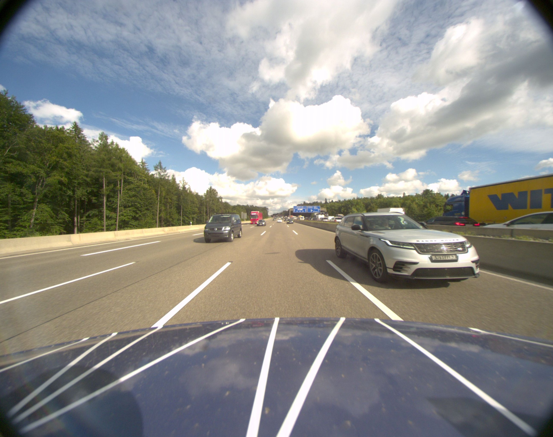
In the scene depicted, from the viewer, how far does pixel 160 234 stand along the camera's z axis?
23.1 metres

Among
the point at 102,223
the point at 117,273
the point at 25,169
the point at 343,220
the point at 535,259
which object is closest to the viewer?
the point at 535,259

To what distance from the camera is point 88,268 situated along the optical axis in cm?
719

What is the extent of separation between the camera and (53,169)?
34908 millimetres

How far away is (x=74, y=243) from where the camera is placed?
44.4 ft

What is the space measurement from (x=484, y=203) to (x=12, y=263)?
29231 millimetres

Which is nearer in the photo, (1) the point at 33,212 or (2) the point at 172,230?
(2) the point at 172,230

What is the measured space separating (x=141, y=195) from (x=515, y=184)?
6868cm

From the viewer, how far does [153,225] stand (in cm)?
5347

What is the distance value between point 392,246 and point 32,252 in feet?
60.1

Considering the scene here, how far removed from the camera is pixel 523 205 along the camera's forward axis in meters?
12.9

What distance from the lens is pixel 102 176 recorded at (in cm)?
4575

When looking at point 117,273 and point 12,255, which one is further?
point 12,255

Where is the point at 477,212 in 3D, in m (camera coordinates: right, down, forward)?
(16.40, -0.69, 15.96)

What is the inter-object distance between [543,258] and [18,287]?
43.3 feet

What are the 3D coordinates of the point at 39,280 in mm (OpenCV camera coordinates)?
(-7250, 1809, 5915)

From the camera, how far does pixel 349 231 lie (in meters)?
7.13

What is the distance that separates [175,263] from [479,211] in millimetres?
22089

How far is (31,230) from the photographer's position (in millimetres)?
32632

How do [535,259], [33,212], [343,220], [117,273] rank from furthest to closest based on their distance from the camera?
[33,212] → [343,220] → [117,273] → [535,259]

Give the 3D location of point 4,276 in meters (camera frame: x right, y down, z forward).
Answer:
(-9.08, 1.85, 6.45)

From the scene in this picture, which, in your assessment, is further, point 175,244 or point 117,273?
point 175,244

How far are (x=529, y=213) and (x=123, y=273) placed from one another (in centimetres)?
2241
